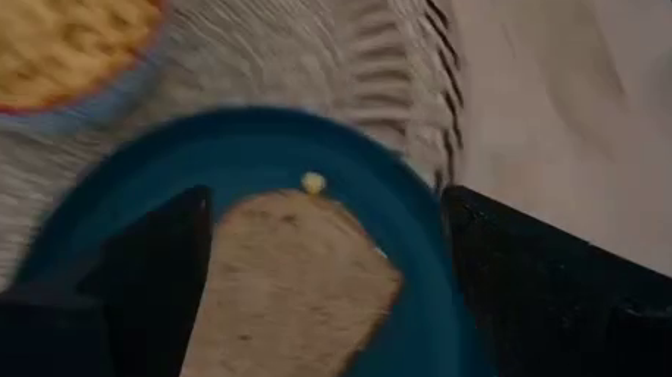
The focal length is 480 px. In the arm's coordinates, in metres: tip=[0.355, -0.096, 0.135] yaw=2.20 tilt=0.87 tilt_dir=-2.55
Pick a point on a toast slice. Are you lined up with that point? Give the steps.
Toast slice: pixel (285, 288)
Spot straight below the gripper: (305, 300)
Offset right in the picture: about -0.009 m
Offset up in the picture: about 0.005 m
Picture right, in the arm's axes = (cos(yaw), sin(yaw)) = (cos(2.20), sin(2.20)) = (-0.589, 0.808)
Picture up, in the arm's axes = (-sin(yaw), cos(yaw)) = (-0.808, -0.589)
Move = offset right * picture right + offset up * picture up = -0.009 * (-0.589, 0.808) + 0.005 * (-0.808, -0.589) = (0.001, -0.010) m
Target = tip + move = (0.355, -0.096) + (0.001, -0.010) = (0.356, -0.106) m
Length of the move = sqrt(0.001^2 + (-0.010)^2) = 0.010 m
Lined up (within 0.02 m)? 0.010 < 0.02, so yes
